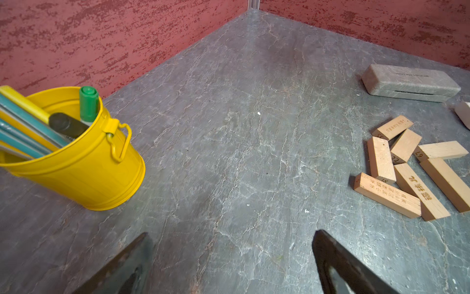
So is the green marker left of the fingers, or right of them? Left
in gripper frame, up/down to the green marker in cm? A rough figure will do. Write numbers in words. Five centimetres up
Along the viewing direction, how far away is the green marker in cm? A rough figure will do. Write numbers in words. Sixteen centimetres
